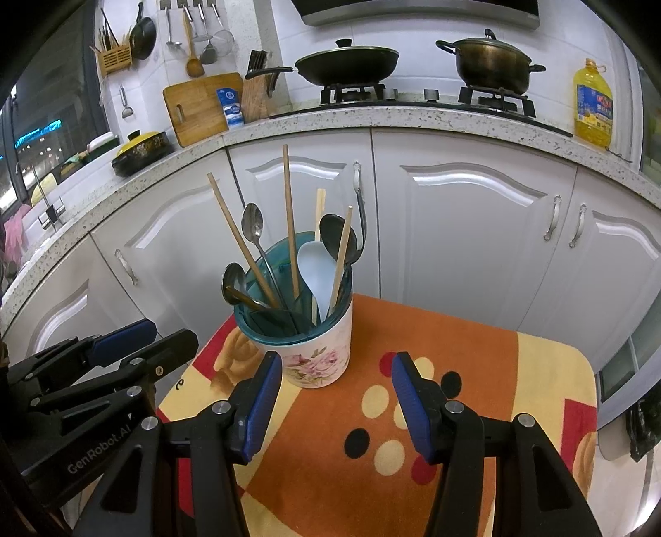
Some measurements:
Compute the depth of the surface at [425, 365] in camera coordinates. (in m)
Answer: 0.293 m.
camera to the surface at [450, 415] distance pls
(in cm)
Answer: 7.2 cm.
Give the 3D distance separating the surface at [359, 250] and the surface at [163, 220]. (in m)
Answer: 0.579 m.
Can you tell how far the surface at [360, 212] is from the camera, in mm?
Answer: 603 mm.
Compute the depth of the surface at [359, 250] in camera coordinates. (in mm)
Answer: 218 mm.
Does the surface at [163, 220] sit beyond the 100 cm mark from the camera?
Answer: No.
